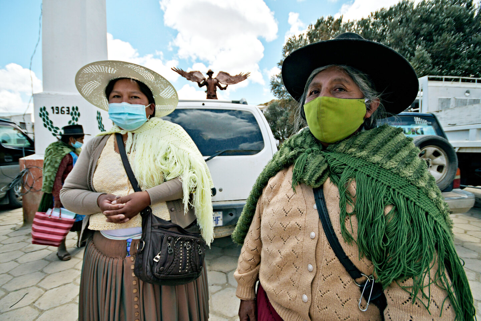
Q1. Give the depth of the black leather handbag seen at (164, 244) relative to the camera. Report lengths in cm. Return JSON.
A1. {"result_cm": 114.9}

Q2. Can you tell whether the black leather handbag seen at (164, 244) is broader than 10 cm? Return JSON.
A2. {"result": true}

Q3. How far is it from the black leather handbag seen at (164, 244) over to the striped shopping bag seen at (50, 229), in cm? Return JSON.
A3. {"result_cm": 149.9}

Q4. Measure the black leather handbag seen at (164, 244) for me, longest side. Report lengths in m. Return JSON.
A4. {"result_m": 0.662}

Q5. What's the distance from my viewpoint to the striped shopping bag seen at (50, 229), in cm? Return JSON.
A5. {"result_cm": 213.1}

